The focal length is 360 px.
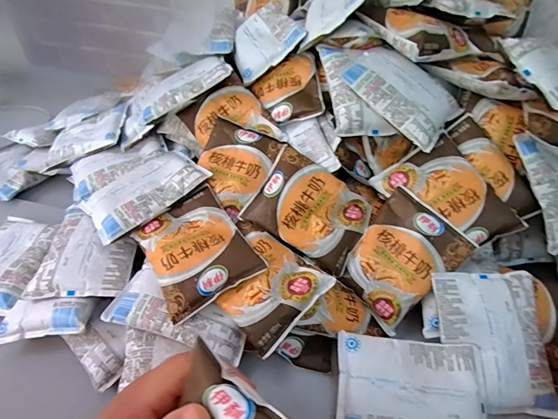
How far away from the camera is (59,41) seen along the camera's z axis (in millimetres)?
779

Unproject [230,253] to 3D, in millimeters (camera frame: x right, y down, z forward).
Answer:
(-47, 42, 348)

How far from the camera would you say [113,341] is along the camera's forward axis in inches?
13.36

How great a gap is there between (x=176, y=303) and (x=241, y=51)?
0.330 metres

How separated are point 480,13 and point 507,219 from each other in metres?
0.236

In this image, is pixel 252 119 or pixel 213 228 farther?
pixel 252 119

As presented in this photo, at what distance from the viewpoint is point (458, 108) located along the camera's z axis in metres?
0.417

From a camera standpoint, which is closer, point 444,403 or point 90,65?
point 444,403

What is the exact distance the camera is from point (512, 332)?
1.082 ft

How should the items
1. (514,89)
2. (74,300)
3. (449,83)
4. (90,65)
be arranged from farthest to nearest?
(90,65), (449,83), (514,89), (74,300)

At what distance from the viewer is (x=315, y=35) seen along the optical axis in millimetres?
414

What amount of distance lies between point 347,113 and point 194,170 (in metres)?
0.182

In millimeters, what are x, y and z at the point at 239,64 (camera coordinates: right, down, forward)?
(-51, -187, 466)

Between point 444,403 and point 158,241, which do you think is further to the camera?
point 158,241

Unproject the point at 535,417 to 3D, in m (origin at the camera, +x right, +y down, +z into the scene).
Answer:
(0.232, 0.189, 0.326)

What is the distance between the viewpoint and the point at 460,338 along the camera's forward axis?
1.115 ft

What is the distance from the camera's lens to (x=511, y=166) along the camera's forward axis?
388mm

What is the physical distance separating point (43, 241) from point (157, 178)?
0.521 ft

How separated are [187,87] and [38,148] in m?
0.284

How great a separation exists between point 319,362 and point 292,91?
304mm

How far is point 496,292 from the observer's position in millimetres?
347

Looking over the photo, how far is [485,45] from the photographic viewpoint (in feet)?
1.405

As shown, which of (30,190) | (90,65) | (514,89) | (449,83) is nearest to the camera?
(514,89)
